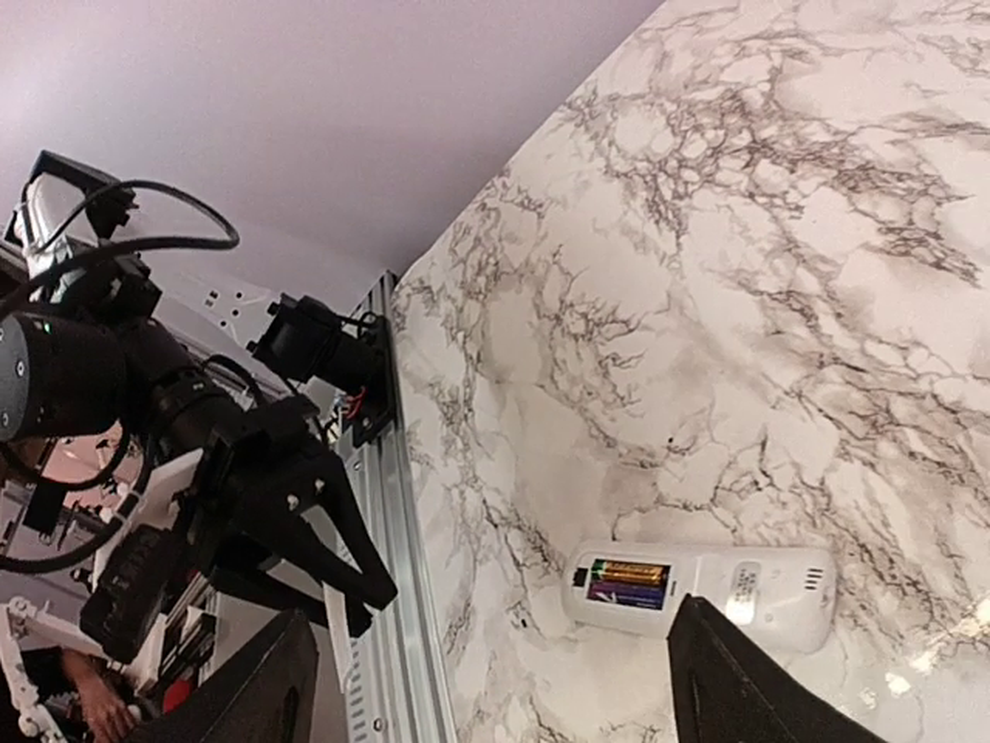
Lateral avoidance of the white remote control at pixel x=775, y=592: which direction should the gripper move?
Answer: Left.
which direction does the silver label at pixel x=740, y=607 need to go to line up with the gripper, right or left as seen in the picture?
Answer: Left.
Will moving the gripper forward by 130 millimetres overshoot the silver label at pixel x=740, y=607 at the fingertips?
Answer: Yes.
